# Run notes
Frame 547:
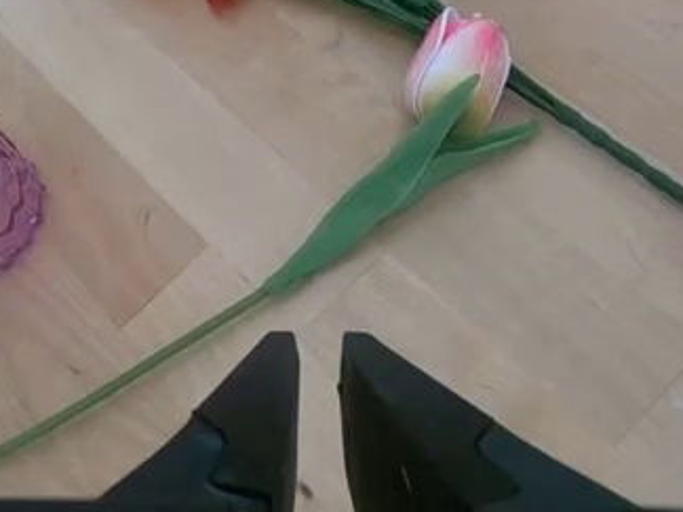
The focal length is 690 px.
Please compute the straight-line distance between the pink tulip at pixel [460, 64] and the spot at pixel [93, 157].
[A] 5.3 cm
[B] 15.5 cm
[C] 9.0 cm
B
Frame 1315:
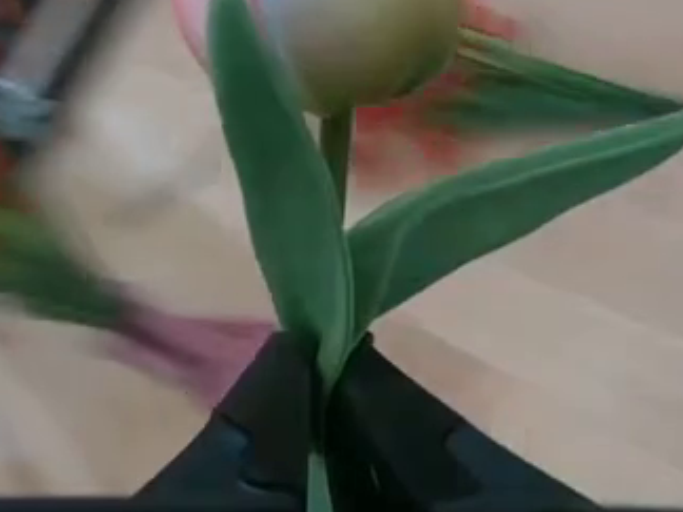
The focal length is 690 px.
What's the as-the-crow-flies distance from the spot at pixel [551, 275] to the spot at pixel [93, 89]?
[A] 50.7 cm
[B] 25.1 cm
A
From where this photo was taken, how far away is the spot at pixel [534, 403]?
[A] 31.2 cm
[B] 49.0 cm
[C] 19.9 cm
A
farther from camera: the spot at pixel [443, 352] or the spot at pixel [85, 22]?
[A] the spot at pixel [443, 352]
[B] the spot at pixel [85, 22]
B
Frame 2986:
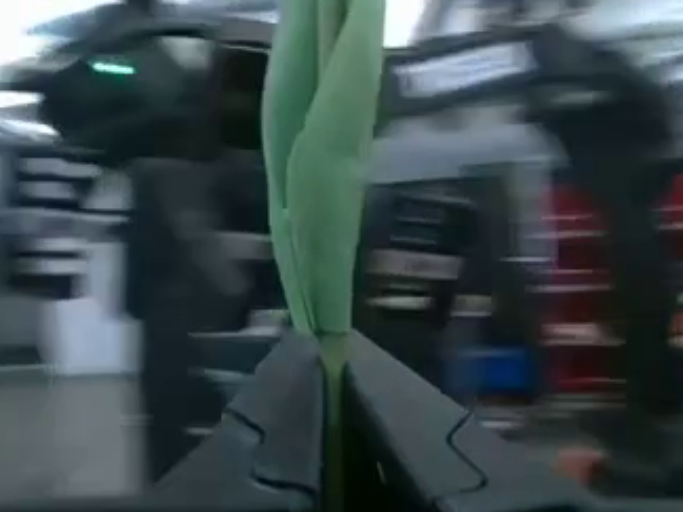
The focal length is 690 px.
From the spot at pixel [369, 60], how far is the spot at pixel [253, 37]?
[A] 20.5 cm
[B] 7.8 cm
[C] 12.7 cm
A
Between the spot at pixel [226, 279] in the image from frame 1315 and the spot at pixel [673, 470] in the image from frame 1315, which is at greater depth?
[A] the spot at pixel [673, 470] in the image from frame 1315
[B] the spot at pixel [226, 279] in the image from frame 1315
B
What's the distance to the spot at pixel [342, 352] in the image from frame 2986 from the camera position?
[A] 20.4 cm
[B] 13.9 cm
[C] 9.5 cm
C
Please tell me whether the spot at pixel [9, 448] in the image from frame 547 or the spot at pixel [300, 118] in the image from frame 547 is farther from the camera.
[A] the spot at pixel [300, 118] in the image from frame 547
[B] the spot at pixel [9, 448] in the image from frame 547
A
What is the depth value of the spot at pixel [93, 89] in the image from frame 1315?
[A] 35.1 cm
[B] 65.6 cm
B
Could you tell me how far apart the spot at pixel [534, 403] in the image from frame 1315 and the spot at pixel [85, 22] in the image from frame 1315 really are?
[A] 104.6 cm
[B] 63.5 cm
B
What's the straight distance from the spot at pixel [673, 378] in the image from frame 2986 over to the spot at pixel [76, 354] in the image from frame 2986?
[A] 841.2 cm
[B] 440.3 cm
B
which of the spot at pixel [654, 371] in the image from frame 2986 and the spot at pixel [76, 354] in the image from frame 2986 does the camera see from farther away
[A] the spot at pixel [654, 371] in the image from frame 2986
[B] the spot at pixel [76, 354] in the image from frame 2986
B
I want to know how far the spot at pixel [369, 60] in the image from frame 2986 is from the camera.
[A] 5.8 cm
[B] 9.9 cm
B
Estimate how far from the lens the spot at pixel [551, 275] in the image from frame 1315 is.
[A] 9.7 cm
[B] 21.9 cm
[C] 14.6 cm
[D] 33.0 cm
D
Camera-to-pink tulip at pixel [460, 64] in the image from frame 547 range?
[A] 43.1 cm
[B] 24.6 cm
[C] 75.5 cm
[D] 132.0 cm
B
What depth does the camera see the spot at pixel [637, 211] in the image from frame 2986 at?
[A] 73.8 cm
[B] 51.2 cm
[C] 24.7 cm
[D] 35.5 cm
B
